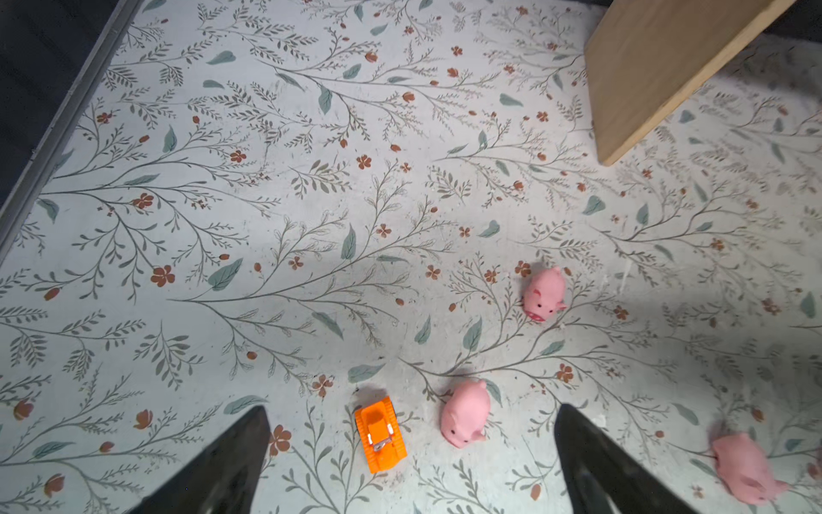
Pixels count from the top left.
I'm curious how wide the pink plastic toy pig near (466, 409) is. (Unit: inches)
~1.3 inches.

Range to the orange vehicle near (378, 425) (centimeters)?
~20.0 centimeters.

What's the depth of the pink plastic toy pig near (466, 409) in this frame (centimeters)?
~21.9 centimeters.

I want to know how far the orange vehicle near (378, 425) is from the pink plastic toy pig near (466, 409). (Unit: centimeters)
~6.8 centimeters.

